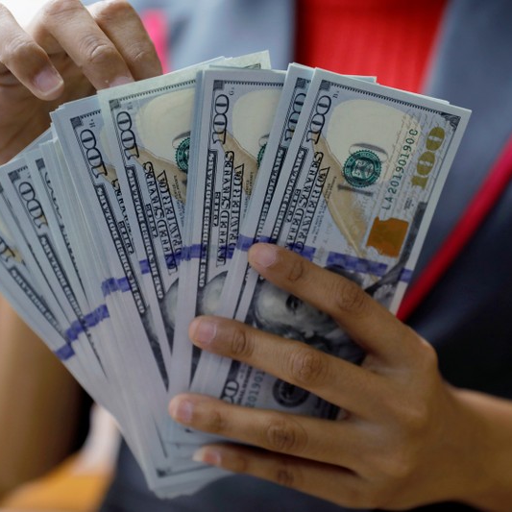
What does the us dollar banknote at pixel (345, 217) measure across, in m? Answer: approximately 0.062 m
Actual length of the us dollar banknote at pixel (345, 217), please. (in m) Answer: approximately 0.140 m
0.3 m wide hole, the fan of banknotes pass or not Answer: yes
